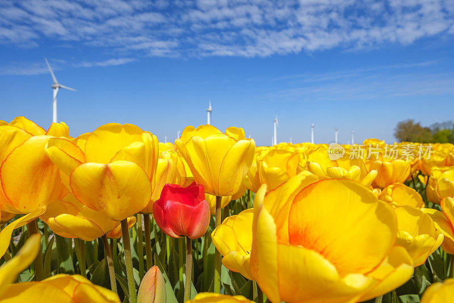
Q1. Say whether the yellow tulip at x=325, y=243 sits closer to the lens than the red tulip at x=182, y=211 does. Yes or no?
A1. yes

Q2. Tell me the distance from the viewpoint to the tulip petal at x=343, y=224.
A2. 21.6 centimetres

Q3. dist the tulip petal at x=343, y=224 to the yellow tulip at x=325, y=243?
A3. 1.5 centimetres

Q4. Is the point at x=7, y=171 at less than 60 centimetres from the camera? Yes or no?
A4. yes

